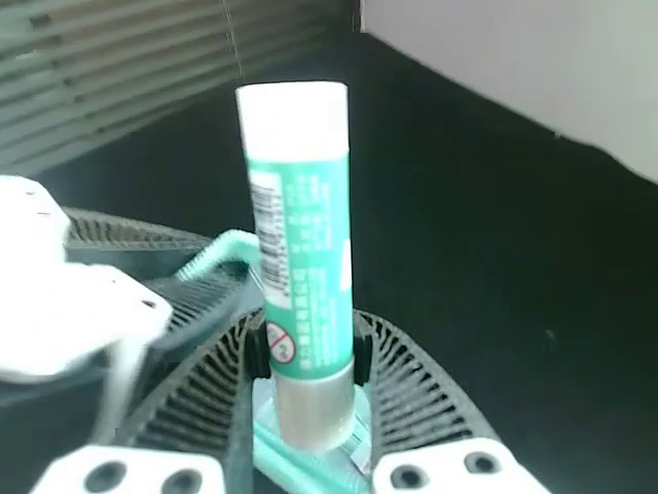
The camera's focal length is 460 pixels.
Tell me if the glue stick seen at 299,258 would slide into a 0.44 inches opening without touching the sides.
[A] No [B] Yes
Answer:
A
